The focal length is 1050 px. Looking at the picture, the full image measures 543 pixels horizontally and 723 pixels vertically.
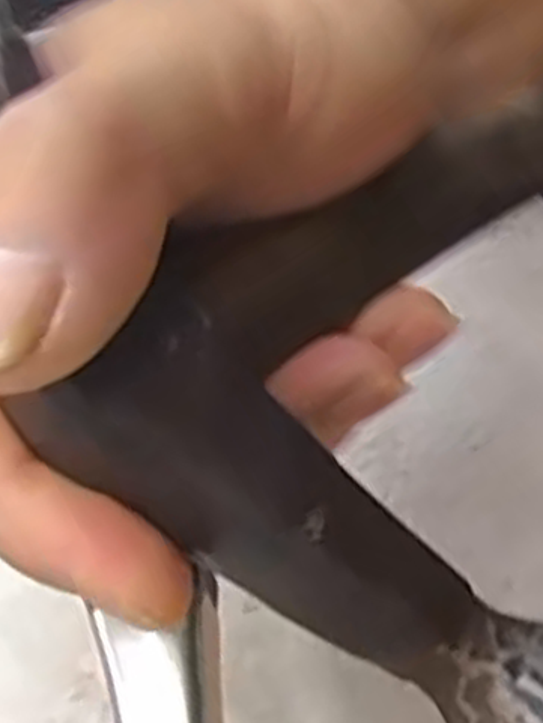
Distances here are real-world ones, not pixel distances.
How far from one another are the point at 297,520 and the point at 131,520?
0.021m

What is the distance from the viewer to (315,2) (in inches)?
6.17

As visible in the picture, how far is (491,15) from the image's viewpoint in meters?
0.236

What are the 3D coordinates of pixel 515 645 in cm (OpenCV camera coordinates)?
(3.2, 3.7, 14.4)

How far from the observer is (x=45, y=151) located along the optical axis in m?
0.118

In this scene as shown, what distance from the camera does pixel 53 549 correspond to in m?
0.136

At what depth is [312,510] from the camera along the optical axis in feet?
0.448

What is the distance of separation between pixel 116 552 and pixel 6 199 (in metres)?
0.047

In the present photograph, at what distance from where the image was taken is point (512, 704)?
0.140 m

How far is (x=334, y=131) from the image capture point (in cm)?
15.5

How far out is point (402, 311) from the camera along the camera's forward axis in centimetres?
16.7

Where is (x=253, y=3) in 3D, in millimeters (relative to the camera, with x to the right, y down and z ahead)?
(-3, -52, 148)

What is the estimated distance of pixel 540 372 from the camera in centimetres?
27.2

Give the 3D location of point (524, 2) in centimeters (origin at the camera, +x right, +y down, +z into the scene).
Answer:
(6.1, -8.8, 24.9)

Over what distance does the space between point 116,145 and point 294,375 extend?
0.048 metres
